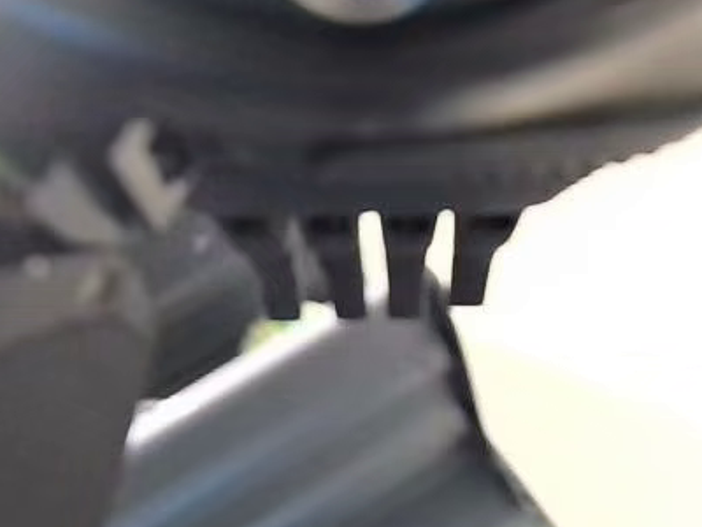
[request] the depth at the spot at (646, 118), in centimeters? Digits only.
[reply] 6
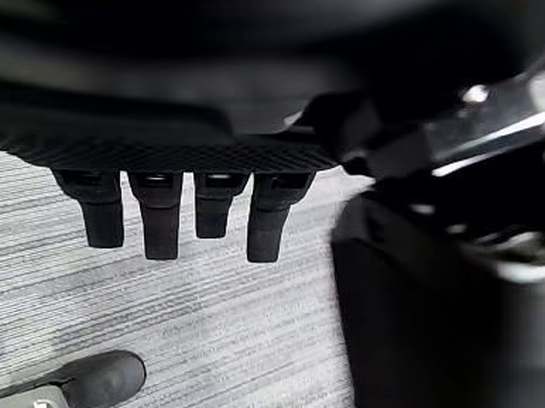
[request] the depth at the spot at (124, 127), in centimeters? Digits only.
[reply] 7
